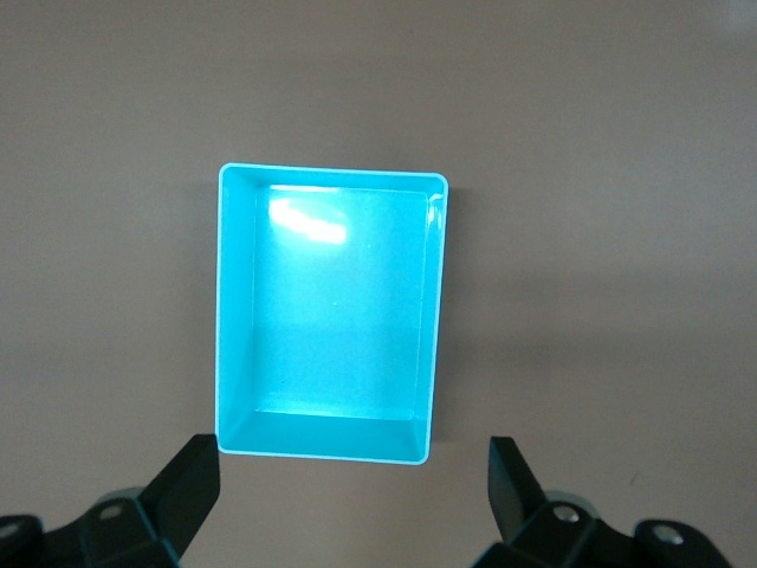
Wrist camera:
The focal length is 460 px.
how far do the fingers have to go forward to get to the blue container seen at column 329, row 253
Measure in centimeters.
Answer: 43.3 centimeters
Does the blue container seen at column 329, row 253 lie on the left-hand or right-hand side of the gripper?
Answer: left
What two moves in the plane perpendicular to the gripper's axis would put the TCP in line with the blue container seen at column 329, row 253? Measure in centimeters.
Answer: 5.8 centimeters left, 7.0 centimeters up
